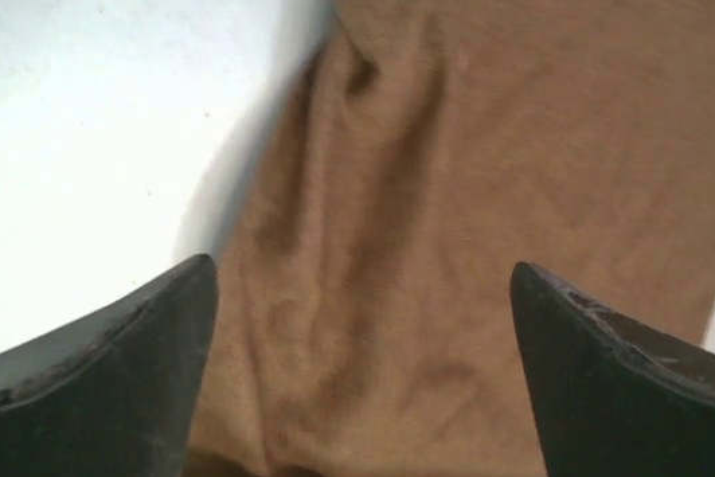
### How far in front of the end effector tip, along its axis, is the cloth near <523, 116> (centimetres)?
~15.5 centimetres

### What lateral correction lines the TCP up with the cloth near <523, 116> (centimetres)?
right 8.8 centimetres

